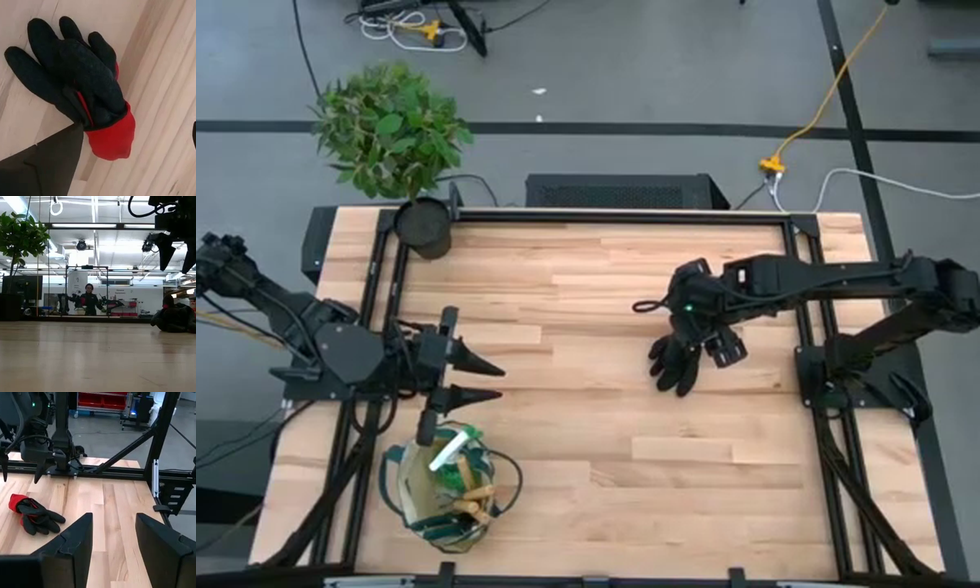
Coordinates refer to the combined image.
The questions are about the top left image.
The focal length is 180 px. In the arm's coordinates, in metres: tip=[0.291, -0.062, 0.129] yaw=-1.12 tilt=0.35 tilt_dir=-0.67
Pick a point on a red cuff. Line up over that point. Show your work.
Red cuff: at (111, 140)
Spot straight below the gripper: (107, 101)
Error right in the picture ≈ 0.004 m
Error up in the picture ≈ -0.046 m
Picture right, in the arm's axes = (cos(yaw), sin(yaw)) = (cos(-1.12), sin(-1.12)) = (0.436, -0.900)
Picture up, in the arm's axes = (-sin(yaw), cos(yaw)) = (0.900, 0.436)
Move = error right * picture right + error up * picture up = 0.004 * (0.436, -0.900) + (-0.046) * (0.900, 0.436) = (-0.040, -0.024) m
Goal = tip + move = (0.291, -0.062) + (-0.040, -0.024) = (0.251, -0.086) m
Length of the move = sqrt((-0.040)^2 + (-0.024)^2) = 0.047 m
Lined up before the move (within 0.02 m)? 0.047 >= 0.02, so no
